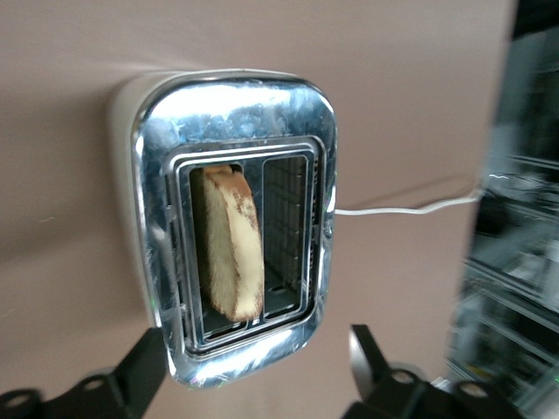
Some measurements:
**Question:** How far off is point (86, 85) from whoever took this picture (inches)?
**Answer:** 12.5

**Question:** Depth reading at the bread at (229, 245) (inches)?
**Answer:** 8.1

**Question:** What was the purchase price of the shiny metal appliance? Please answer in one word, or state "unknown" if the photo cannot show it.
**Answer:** Unknown

**Question:** Of point (359, 140) and point (54, 220), which lies nearer to the camera?
**Answer:** point (54, 220)

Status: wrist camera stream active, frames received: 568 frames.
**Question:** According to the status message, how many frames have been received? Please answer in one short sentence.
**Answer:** The status message reports that 568 frames have been received.

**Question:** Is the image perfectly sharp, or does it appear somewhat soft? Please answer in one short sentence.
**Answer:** The image appears somewhat soft and slightly blurred.

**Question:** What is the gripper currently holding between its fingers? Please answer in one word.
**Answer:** Nothing

